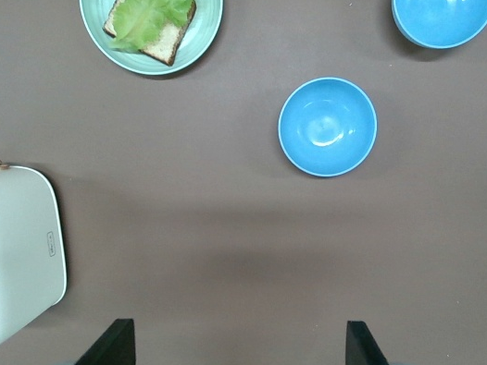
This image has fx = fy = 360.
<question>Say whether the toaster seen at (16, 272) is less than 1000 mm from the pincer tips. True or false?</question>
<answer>true</answer>
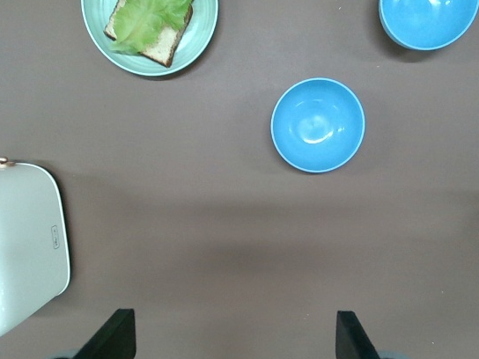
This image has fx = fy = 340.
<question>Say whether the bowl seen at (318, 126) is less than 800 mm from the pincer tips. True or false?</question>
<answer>true</answer>
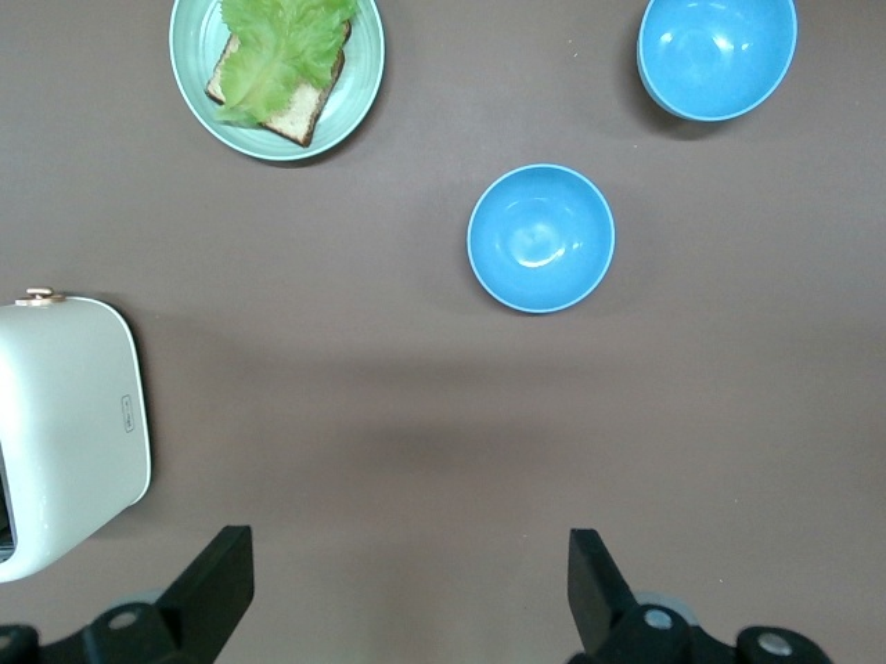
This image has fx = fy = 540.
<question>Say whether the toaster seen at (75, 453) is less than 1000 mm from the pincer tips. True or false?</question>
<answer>true</answer>
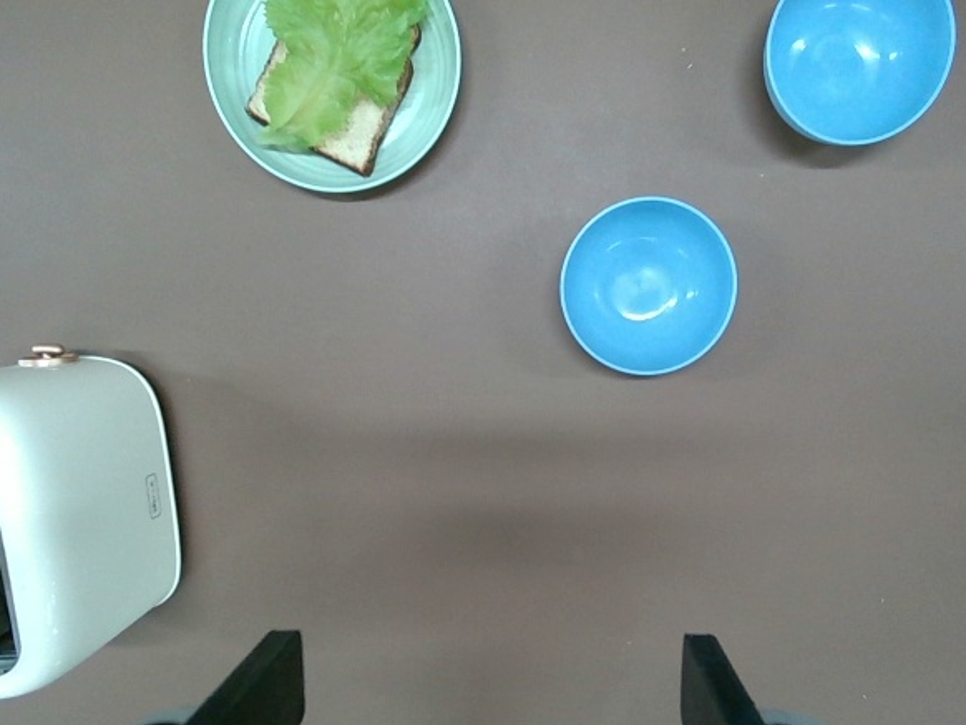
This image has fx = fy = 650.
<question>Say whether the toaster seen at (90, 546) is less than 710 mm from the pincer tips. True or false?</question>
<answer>true</answer>
